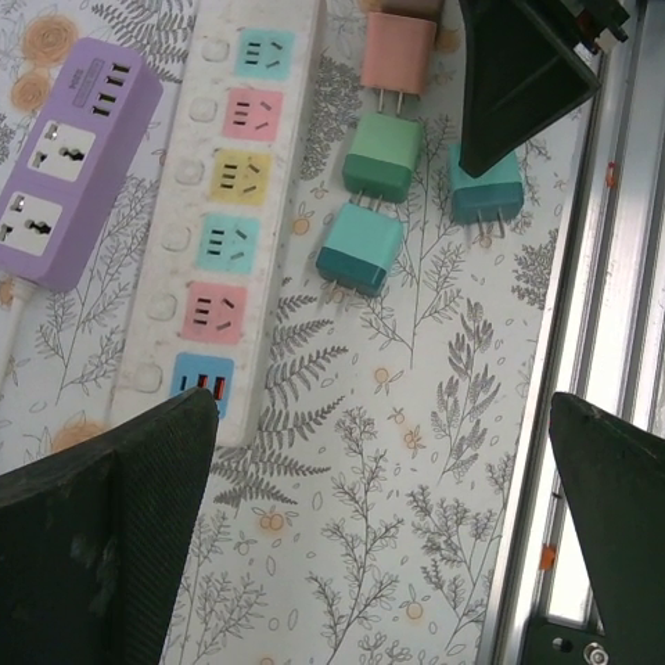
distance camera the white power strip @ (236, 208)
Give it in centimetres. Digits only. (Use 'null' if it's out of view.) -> 32.1
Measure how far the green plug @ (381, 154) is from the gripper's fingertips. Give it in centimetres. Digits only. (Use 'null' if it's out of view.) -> 22.0
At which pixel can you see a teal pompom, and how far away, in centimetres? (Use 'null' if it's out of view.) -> null
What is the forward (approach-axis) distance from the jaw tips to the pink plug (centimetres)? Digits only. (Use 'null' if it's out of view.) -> 26.4
